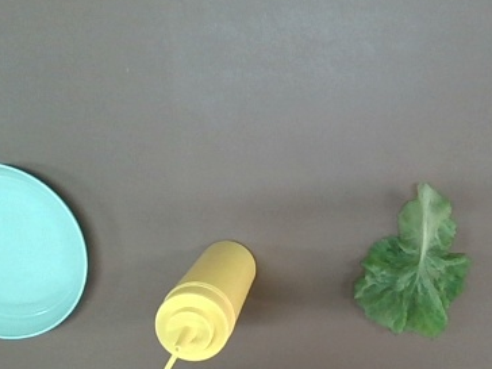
The estimate for the length of the leaf is 5.9 in.
For the leaf, the width is 4.2 in.
The camera sees the leaf at a depth of 22.2 in.
The distance between the lens and the yellow squeeze bottle is 16.3 in.
